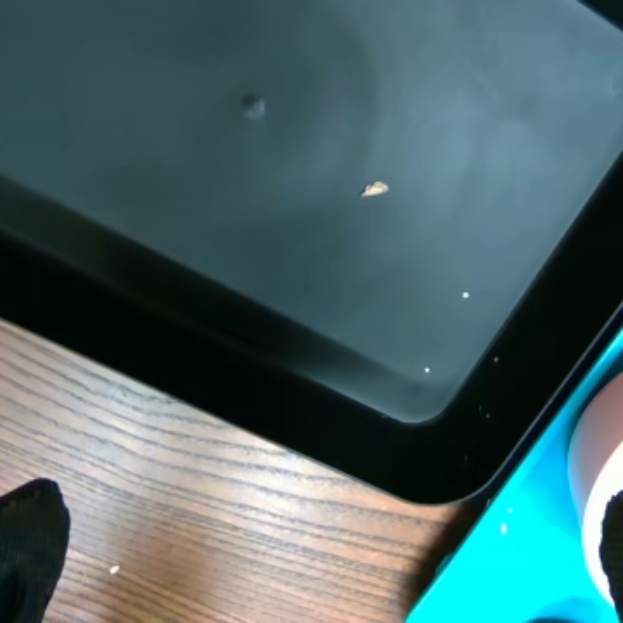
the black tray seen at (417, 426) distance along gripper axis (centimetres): 12
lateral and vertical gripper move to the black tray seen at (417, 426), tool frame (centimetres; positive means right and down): +3, +7
